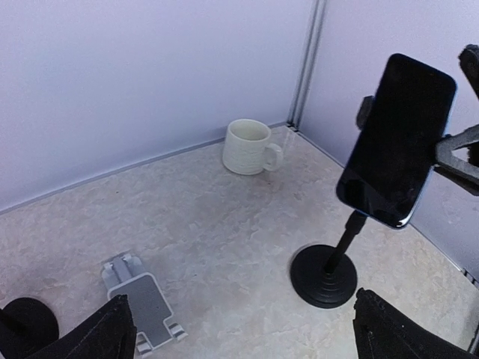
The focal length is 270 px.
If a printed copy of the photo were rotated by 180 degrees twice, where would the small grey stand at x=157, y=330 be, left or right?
left
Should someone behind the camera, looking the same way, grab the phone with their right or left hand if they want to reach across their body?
left
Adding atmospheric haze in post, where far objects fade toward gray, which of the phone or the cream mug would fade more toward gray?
the cream mug
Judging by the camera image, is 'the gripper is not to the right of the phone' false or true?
true
